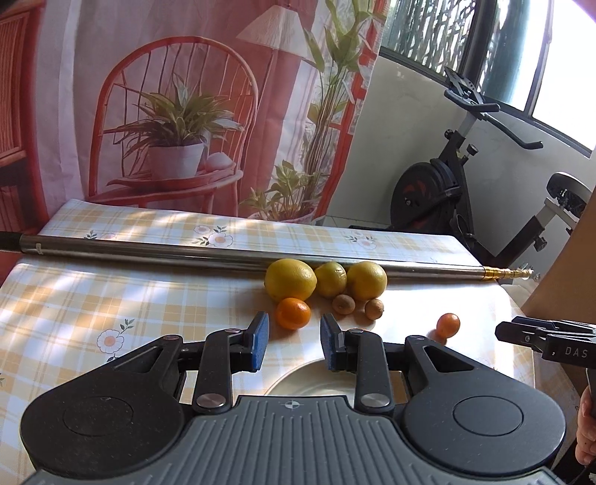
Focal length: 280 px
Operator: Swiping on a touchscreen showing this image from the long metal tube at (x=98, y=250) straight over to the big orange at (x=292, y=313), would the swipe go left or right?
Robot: right
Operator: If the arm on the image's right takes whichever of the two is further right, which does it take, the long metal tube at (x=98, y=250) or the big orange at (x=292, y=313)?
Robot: the big orange
